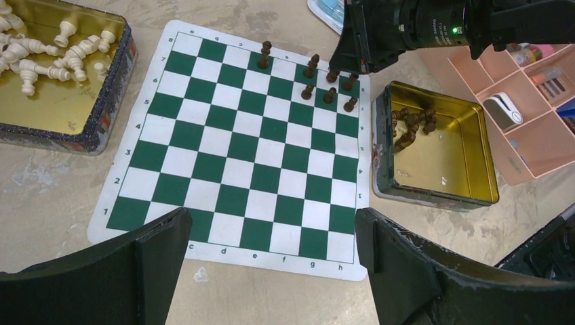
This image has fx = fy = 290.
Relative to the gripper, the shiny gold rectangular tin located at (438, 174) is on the right.
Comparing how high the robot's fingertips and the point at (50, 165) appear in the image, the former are lower.
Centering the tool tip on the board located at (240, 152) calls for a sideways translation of 6.1 cm to the left.
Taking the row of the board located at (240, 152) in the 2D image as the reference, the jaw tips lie below it.
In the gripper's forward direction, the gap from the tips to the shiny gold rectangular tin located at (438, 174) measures 21.8 cm.
